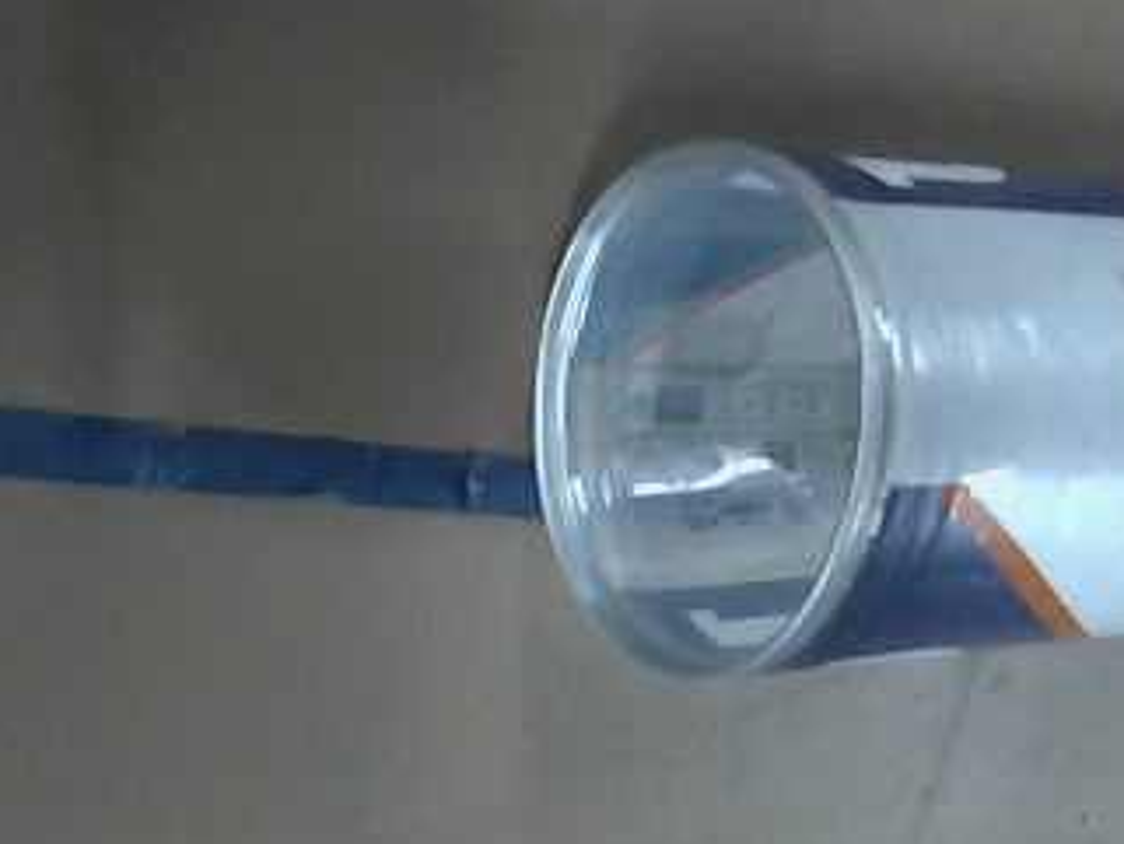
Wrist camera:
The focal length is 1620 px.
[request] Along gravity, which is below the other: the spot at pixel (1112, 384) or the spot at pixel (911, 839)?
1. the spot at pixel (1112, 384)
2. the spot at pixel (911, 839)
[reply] 2. the spot at pixel (911, 839)
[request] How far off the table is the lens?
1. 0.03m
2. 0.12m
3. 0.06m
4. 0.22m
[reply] 4. 0.22m
